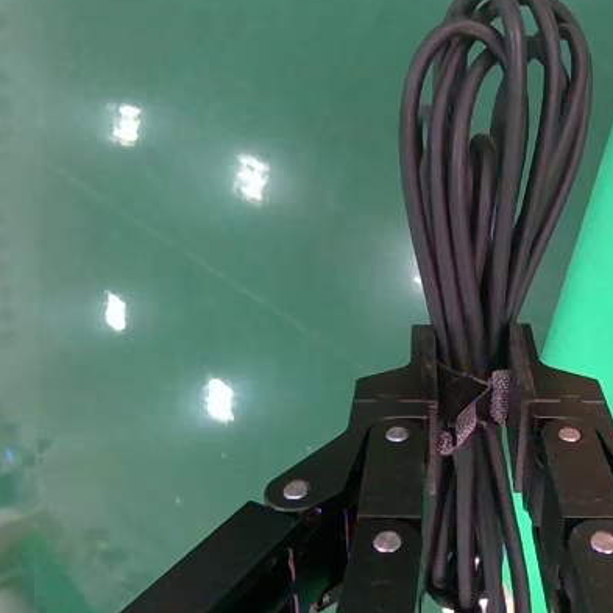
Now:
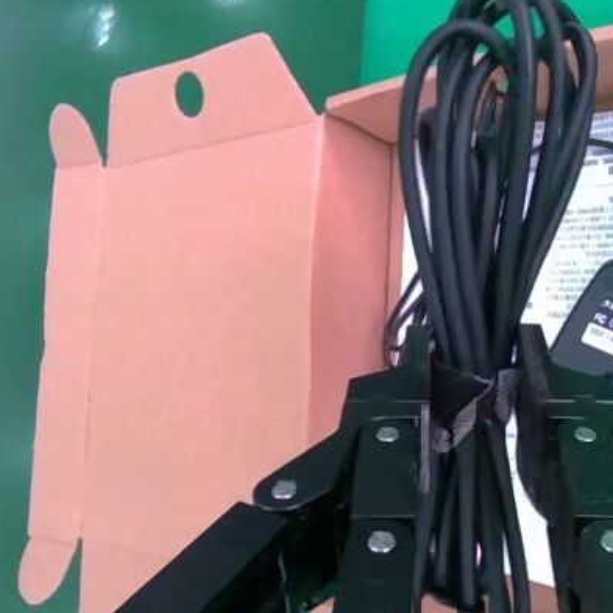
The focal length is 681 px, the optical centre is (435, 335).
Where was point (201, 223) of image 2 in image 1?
out of view
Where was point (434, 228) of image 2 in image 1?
moved
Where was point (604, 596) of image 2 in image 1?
on the gripper
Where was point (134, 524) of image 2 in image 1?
out of view
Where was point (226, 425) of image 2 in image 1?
out of view
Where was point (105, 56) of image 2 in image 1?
out of view
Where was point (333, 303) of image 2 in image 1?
out of view
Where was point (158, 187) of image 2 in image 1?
out of view
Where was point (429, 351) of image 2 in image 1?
on the gripper
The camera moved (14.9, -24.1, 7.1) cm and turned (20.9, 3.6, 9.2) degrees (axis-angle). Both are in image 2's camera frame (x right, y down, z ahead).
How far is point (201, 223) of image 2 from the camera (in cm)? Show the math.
In image 1: out of view, so can't triangulate
Estimated depth ≈ 36.7 cm
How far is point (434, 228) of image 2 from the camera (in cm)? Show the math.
In image 1: it moved, so can't triangulate
Estimated depth ≈ 15.3 cm
